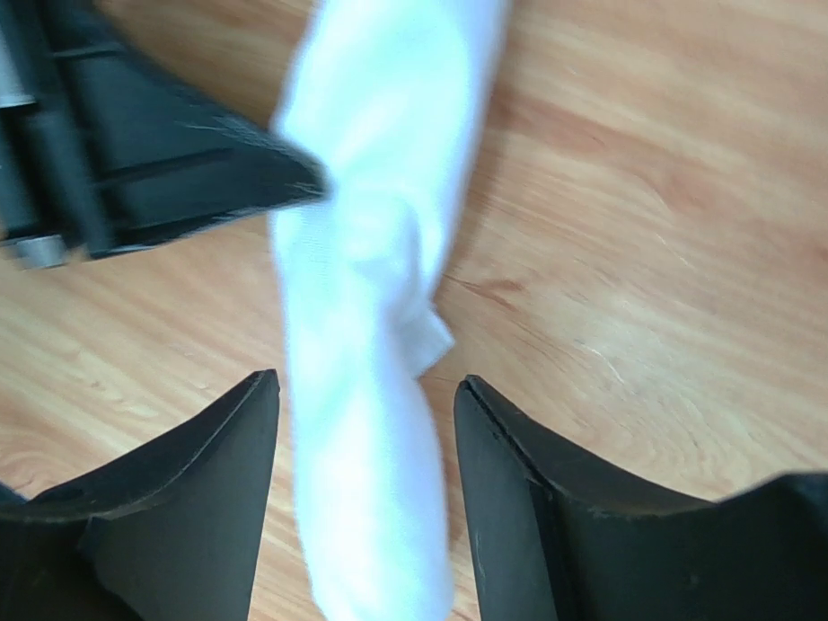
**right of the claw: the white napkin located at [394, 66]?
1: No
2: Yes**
2

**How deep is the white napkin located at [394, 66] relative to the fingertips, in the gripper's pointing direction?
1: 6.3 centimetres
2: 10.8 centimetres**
2

